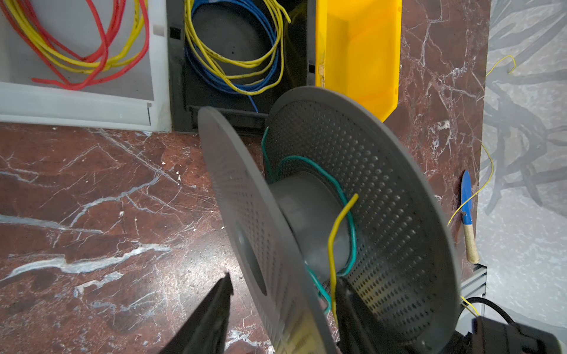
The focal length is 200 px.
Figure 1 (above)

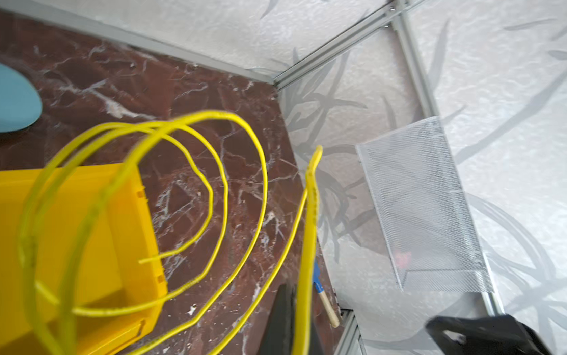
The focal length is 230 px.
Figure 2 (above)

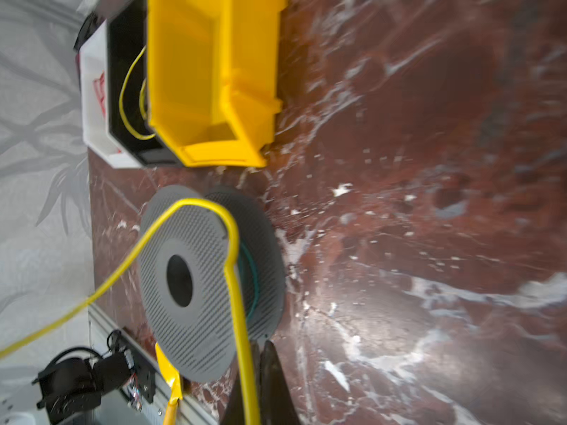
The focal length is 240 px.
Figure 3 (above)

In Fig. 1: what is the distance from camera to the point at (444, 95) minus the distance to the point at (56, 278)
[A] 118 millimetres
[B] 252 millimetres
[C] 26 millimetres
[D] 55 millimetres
B
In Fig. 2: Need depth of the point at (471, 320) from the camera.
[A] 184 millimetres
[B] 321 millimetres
A
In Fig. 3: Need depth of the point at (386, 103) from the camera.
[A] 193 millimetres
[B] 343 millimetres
A
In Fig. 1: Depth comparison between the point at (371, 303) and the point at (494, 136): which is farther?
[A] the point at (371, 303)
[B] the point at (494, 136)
B
